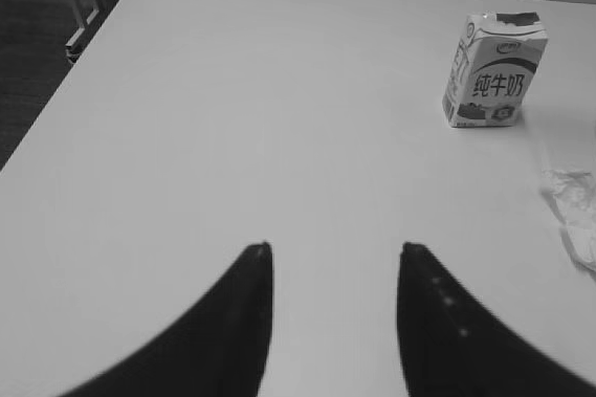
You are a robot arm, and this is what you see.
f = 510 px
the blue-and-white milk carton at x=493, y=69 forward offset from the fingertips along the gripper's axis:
36.3 cm
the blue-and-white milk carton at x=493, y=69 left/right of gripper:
right
